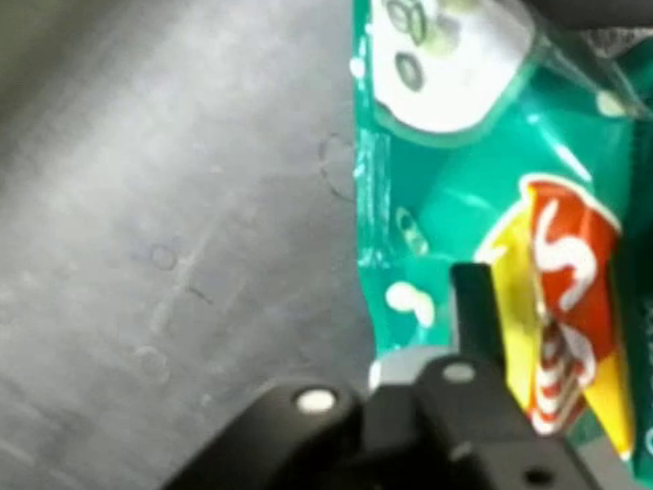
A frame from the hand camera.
Tell me how far into the scene the crumpled green packet at (496, 137) sits, measured from the camera. Measure in millimetres. Leave out the unit.
151

I'd like to know the distance between pixel (612, 28) and the metal sink at (164, 150). Measure in millimetres. Leave out the unit.
106

Report the point-to-point distance between pixel (130, 85) and the crumpled green packet at (496, 137). Measure in millimetres. Leave out the unit.
102

How far is pixel (244, 268) from pixel (11, 277)? Measure in millimetres. Leave out the unit.
61

